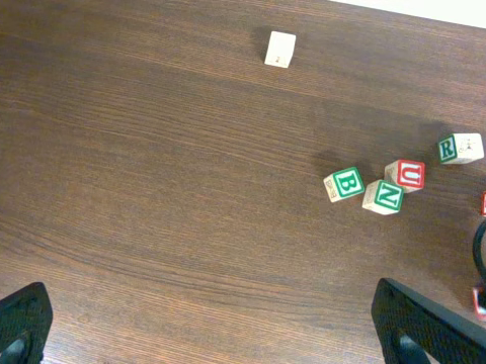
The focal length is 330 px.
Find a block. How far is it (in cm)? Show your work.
Pixel: (462, 146)
Endpoints: (461, 133), (461, 163)
Apparent size = 163 - 133 = 30 px
Real size ≈ 3.4 cm
Depth = focal length · real size / apparent size = 330 · 3.4 / 30 = 37.4 cm
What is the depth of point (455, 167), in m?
0.403
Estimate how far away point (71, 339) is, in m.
0.364
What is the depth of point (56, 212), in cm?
39.5
